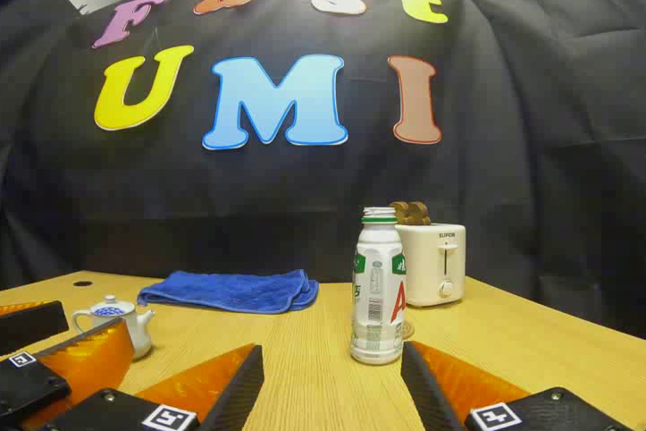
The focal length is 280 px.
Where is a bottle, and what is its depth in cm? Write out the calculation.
Pixel: (378, 286)
Edges: (353, 284), (404, 286)
Apparent size = sqrt((404 - 353)^2 + (286 - 284)^2) = 51 px
True size: about 5.7 cm
Distance from the camera = focal length * true size / apparent size = 280 * 5.7 / 51 = 31.3 cm
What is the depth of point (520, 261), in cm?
71.0
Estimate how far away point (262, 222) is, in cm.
65.1
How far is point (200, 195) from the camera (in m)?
0.628
